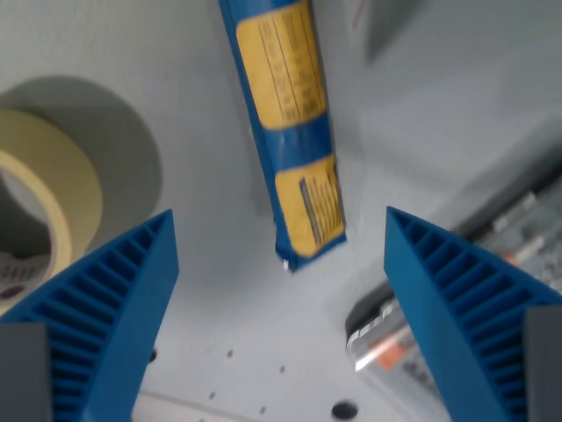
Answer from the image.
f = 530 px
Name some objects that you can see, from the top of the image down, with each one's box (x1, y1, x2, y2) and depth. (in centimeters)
1. blue and yellow packet: [220, 0, 346, 270]; 23.0 cm
2. beige masking tape roll: [0, 110, 103, 284]; 24.8 cm
3. clear plastic package: [347, 172, 562, 422]; 31.6 cm

